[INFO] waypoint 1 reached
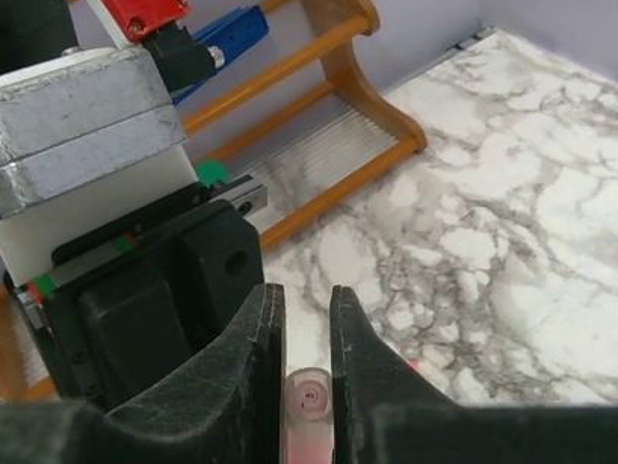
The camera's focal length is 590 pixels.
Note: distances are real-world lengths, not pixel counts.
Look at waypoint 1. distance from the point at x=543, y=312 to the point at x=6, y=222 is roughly 44 cm
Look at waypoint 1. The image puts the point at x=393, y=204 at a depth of 62 cm.
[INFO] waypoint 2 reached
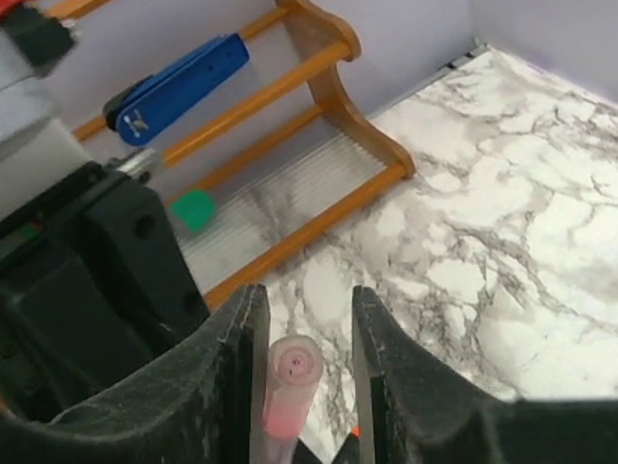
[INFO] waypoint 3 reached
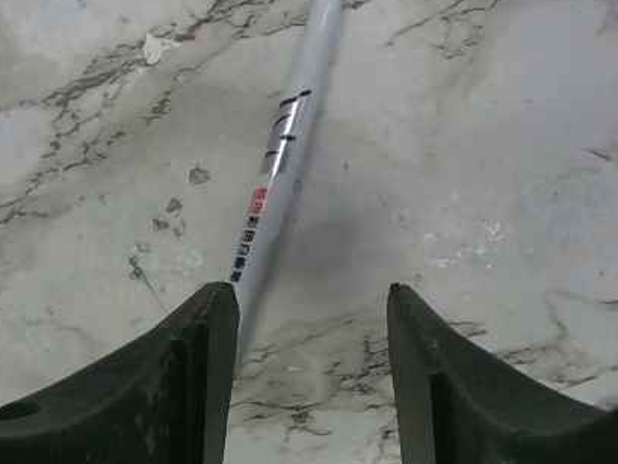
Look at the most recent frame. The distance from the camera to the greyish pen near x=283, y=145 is 16 cm.
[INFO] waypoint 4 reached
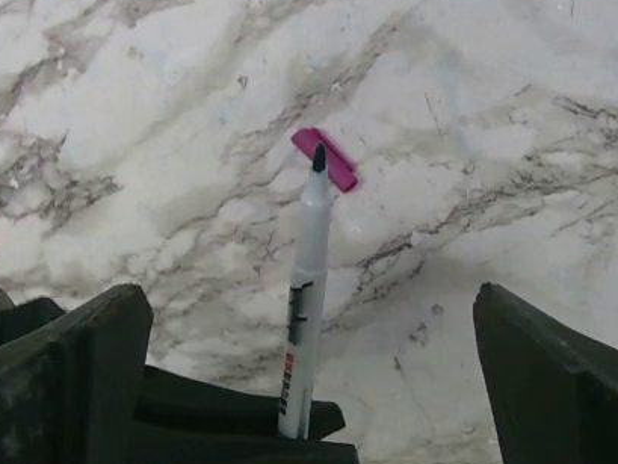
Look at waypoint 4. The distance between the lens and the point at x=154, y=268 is 37 cm.
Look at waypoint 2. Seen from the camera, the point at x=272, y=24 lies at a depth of 64 cm.
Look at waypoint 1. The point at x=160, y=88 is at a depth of 13 cm.
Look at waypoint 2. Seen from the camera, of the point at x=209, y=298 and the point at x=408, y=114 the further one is the point at x=408, y=114.
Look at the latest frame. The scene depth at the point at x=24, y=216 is 41 cm.
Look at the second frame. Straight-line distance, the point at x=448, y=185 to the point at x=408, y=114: 14 cm.
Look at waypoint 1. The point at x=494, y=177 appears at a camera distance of 60 cm.
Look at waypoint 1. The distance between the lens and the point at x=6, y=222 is 15 cm.
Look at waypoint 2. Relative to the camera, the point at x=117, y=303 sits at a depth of 19 cm.
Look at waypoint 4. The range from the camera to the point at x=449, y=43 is 29 cm.
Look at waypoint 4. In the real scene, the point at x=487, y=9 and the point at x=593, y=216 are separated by 11 cm, point to point.
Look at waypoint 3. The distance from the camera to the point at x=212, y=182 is 18 cm.
